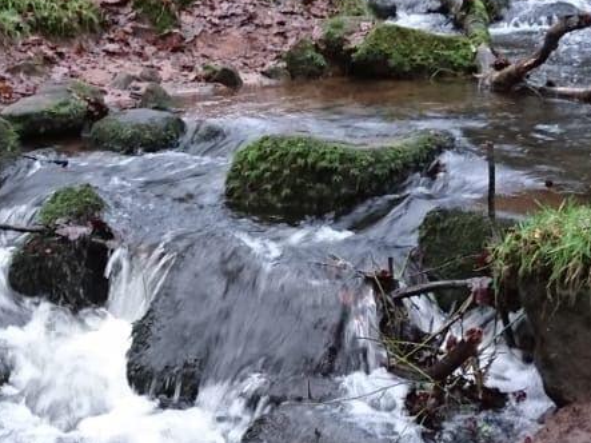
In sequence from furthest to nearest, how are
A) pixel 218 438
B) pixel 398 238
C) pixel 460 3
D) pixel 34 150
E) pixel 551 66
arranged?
pixel 460 3, pixel 551 66, pixel 34 150, pixel 398 238, pixel 218 438

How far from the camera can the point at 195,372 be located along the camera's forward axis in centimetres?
506

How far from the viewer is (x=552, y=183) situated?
6.23 m

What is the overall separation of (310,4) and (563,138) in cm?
571

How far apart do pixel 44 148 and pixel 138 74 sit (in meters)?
2.02

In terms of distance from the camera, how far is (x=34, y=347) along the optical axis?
17.9 feet

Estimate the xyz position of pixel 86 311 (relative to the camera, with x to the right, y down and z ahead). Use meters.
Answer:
(-1.33, 0.57, 5.79)

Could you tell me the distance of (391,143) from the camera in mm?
6654

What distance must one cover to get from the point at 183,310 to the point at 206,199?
135 centimetres

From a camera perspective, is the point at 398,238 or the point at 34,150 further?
the point at 34,150

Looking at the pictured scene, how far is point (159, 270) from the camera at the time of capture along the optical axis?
5.75 metres

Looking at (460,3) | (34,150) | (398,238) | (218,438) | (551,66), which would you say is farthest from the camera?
(460,3)

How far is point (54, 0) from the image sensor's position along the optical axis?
389 inches

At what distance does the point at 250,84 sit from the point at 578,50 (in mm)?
3872

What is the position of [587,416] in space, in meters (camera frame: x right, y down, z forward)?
(1.23, 0.83, 4.13)

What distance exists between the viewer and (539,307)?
424cm

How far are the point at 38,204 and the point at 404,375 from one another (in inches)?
124

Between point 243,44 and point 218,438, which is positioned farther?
point 243,44

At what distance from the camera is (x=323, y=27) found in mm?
11066

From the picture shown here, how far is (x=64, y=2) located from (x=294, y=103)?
3.09 meters

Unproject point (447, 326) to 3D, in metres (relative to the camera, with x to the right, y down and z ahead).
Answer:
(0.69, 0.48, 4.37)

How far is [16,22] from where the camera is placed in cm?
940

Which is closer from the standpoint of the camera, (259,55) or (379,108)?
(379,108)
